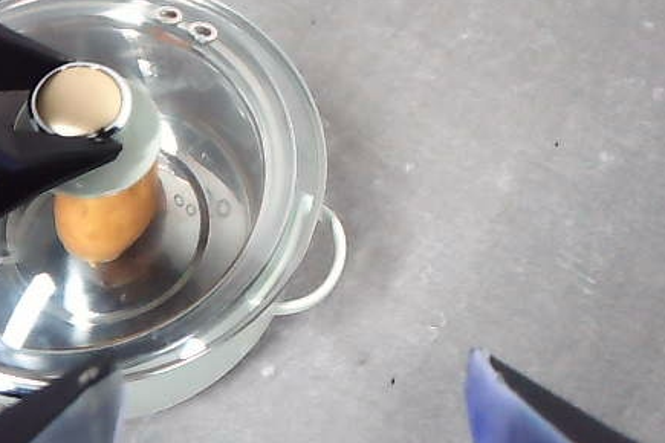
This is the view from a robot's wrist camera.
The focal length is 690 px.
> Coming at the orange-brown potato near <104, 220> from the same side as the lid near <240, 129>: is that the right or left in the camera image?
Right
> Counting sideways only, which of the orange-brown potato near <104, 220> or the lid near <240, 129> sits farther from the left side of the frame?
The lid
